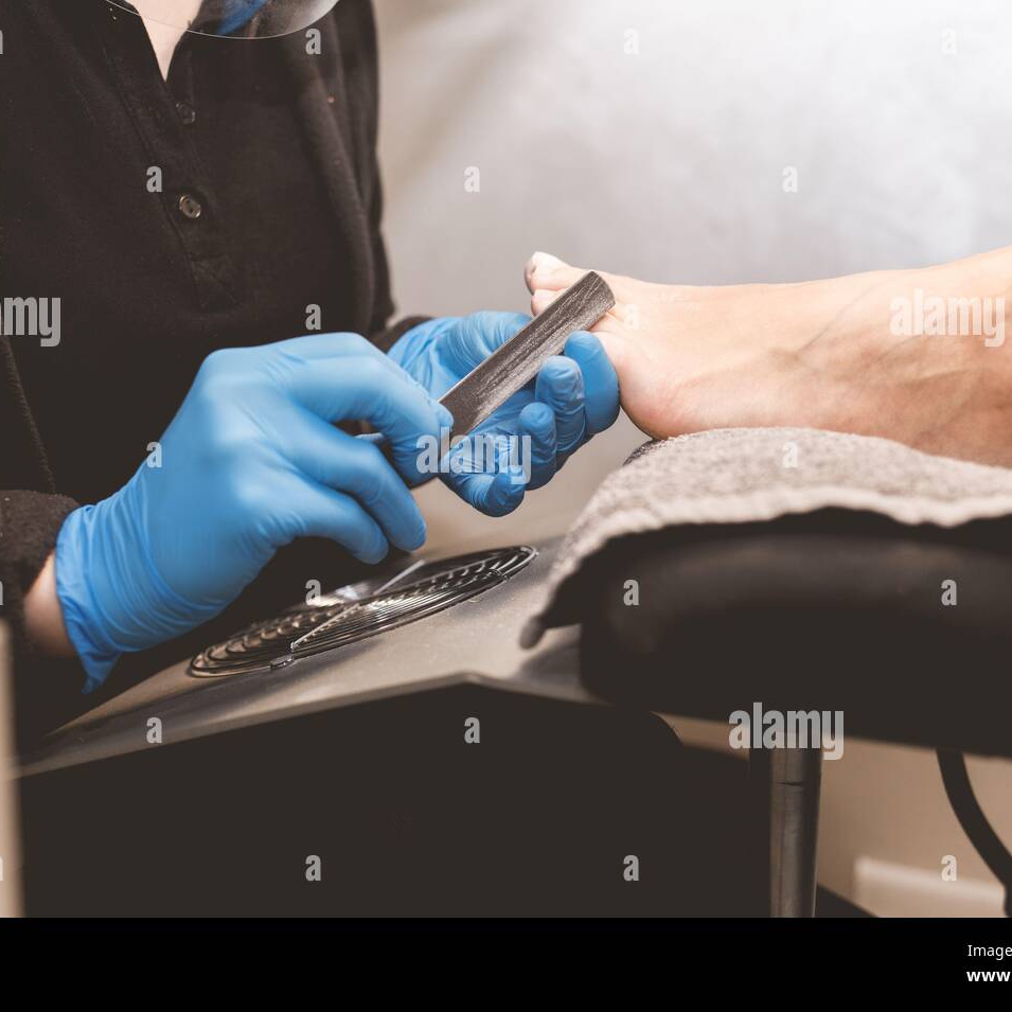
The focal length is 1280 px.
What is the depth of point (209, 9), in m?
0.534
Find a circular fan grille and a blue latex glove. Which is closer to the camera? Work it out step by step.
Circular fan grille: pixel (361, 611), depth ≈ 47.6 cm
Blue latex glove: pixel (247, 491), depth ≈ 42.4 cm
Comparison: 42.4 < 47.6
Answer: blue latex glove
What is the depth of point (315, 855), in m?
0.408
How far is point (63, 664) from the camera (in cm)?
45.0
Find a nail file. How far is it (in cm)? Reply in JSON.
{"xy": [525, 353], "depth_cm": 48.8}
